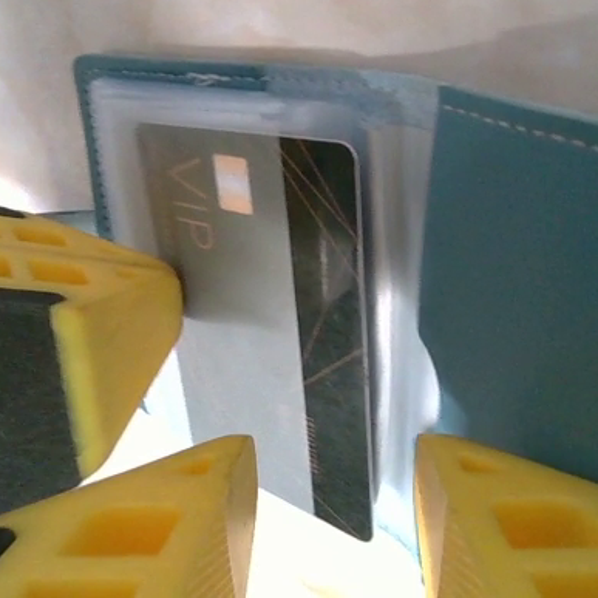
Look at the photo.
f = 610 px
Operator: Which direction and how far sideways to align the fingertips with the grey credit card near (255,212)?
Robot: left 15 millimeters
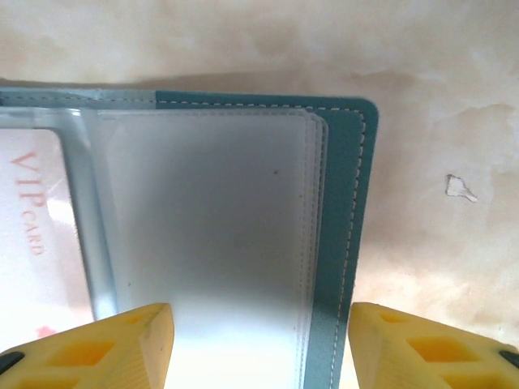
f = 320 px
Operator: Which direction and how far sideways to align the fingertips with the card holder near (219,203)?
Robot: left 12 millimeters
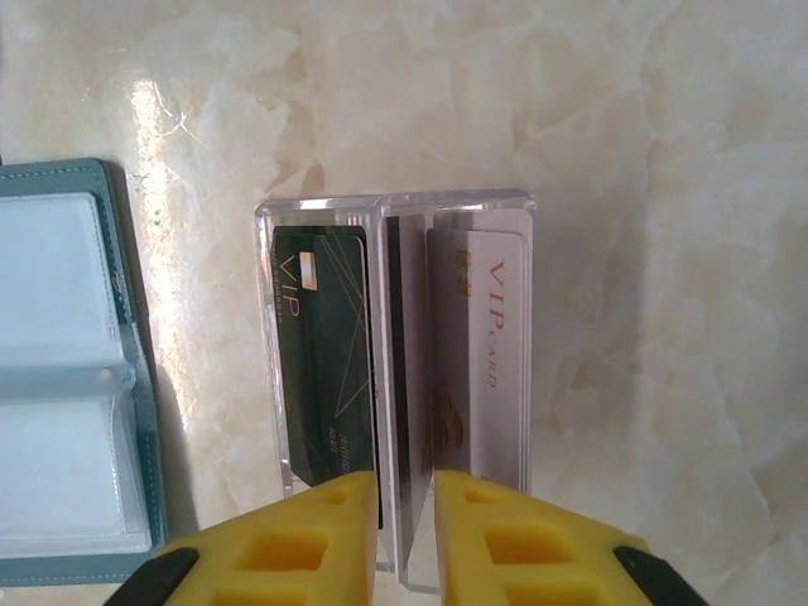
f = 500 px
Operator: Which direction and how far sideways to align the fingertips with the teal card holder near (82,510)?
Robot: left 115 millimeters
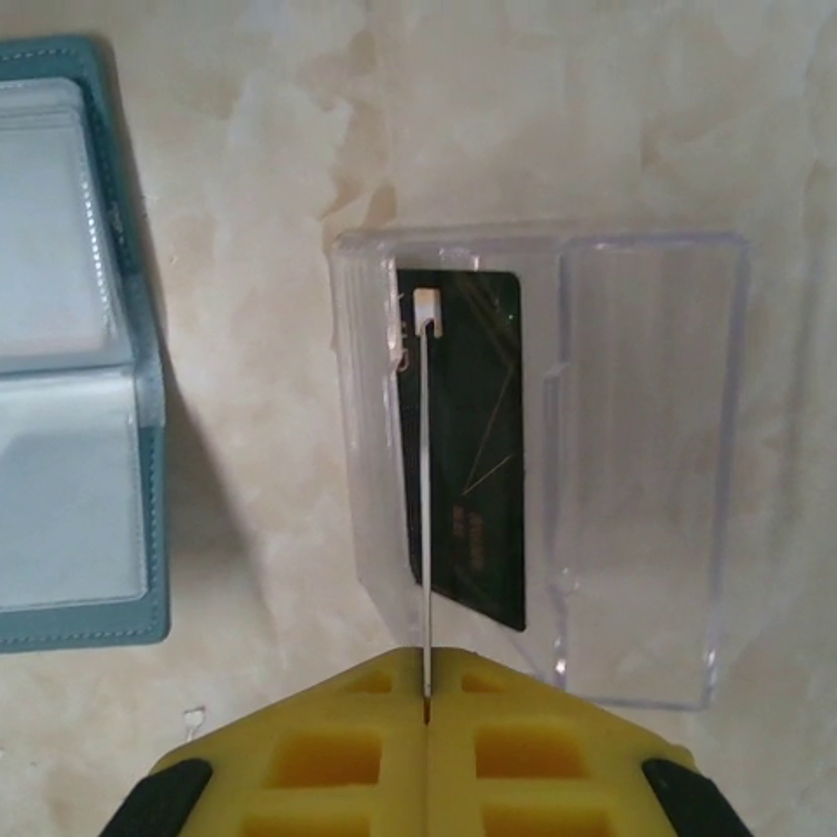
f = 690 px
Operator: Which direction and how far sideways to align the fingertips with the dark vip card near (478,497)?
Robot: right 12 millimeters
